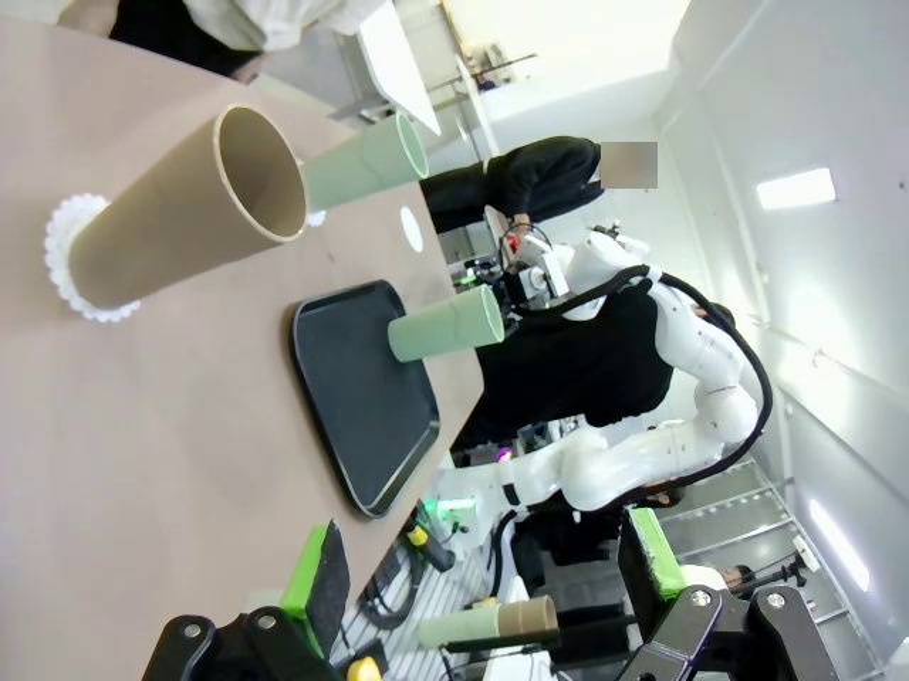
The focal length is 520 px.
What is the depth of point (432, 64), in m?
3.855
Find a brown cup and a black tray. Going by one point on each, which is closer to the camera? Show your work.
Brown cup: at (222, 199), depth ~ 23.4 cm
Black tray: at (374, 405), depth ~ 66.3 cm
Depths: 23.4 < 66.3
Closer to the camera: brown cup
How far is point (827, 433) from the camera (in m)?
3.051
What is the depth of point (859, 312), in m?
2.400
